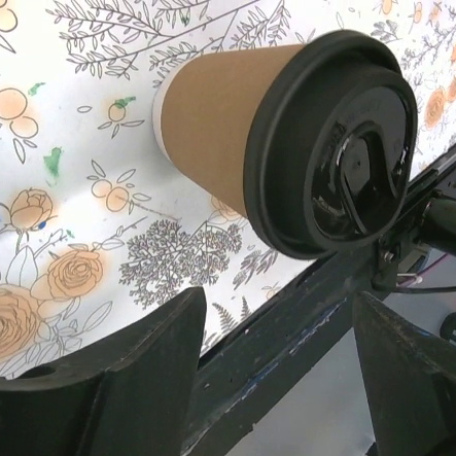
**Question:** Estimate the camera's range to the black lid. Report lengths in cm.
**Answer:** About 13.5 centimeters.

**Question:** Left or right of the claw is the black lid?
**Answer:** Right.

